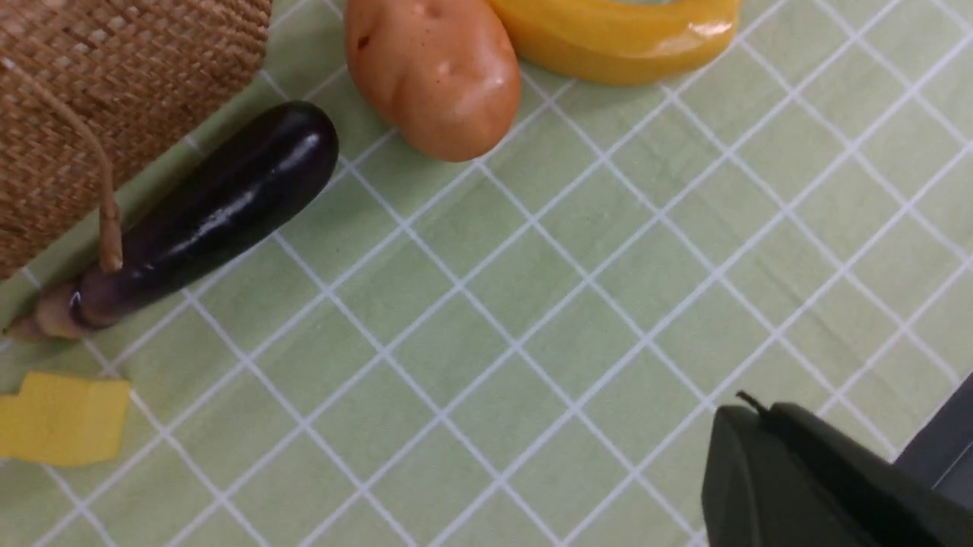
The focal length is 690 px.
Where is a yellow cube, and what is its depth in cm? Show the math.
Location: (61, 417)
Edges: (58, 465), (67, 375)
Apparent span = √((67 − 58)² + (465 − 375)²) = 90 px
Real span ≈ 3.6 cm
Distance = focal length × real span ÷ apparent span = 690 × 3.6 ÷ 90 = 27.6 cm
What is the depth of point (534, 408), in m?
0.31
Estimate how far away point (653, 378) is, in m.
0.32
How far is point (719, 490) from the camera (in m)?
0.11
